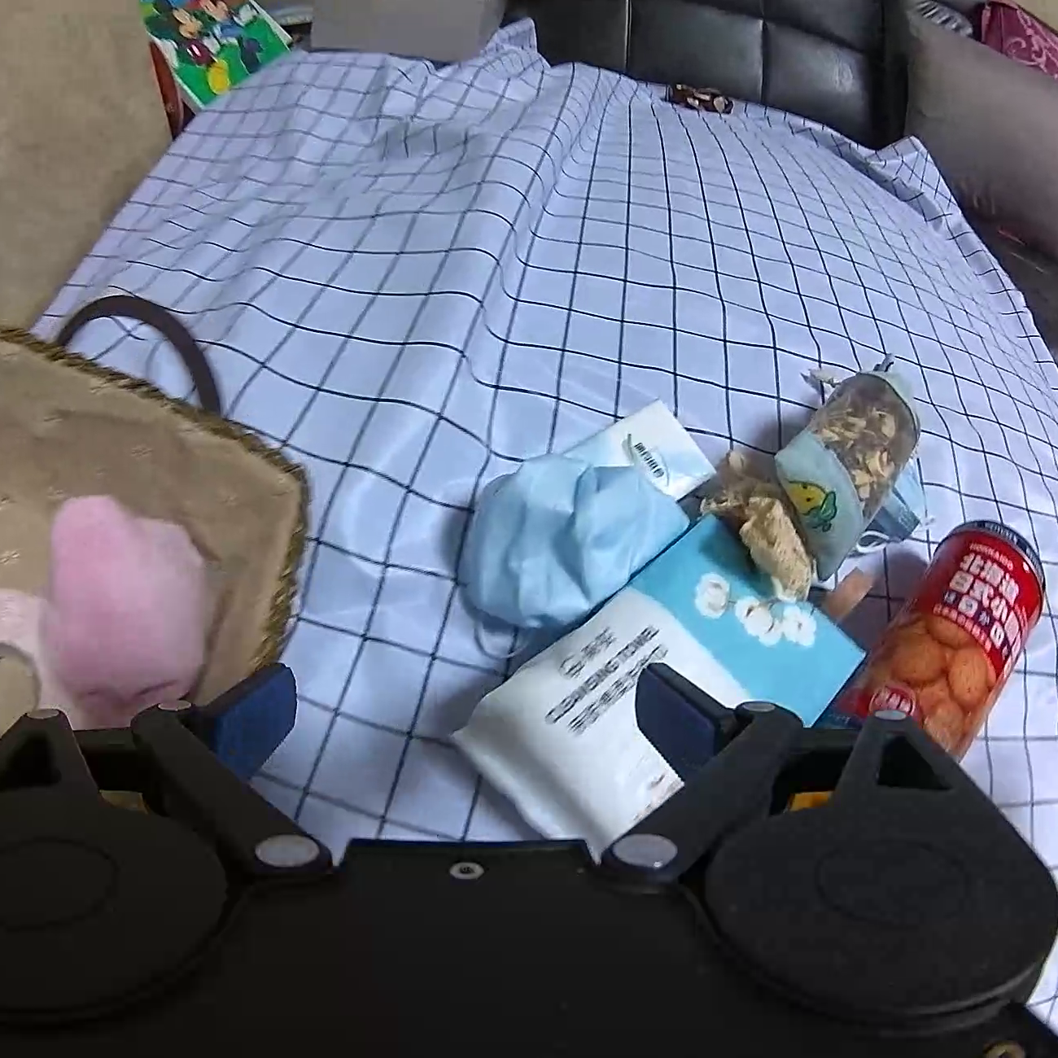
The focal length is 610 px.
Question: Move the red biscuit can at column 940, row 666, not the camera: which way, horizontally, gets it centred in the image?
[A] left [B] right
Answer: [A]

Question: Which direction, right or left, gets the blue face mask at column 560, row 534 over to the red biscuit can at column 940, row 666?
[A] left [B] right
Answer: [B]

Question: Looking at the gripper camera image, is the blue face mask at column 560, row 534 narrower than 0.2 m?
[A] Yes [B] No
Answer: [A]

